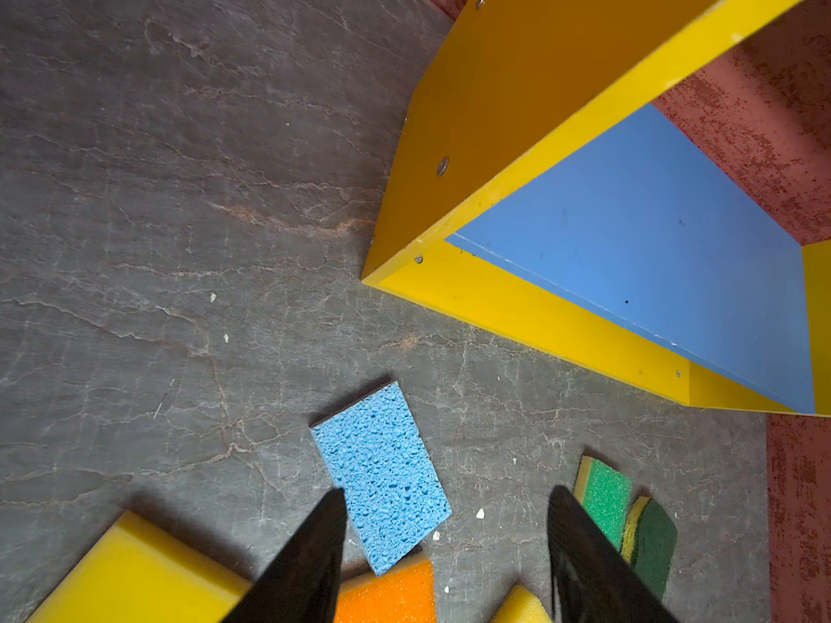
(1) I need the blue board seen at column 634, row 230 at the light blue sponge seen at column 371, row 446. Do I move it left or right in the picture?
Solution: left
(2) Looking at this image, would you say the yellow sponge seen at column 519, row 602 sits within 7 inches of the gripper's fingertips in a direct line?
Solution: no
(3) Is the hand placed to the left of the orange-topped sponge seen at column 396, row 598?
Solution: no
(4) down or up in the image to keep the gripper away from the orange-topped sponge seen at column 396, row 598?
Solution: up
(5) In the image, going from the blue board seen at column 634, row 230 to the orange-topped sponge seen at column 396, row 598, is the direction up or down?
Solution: down
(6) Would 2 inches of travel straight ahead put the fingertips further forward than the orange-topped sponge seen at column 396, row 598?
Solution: no
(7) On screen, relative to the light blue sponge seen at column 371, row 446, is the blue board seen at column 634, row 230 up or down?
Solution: up
